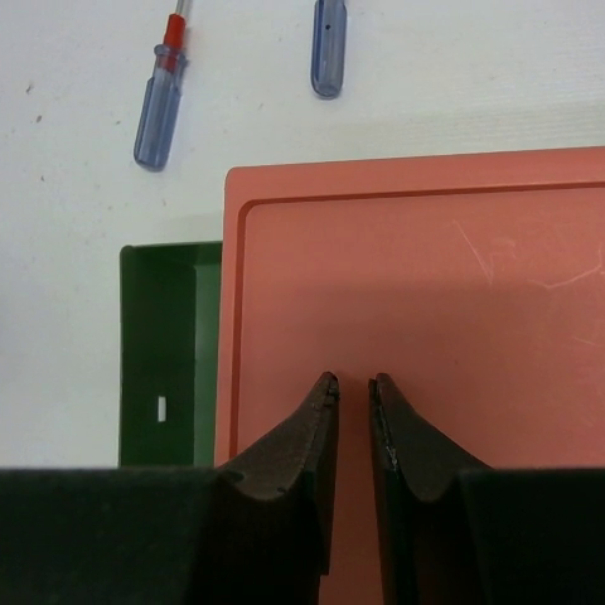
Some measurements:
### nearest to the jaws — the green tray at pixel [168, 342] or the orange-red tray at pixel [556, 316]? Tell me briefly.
The orange-red tray.

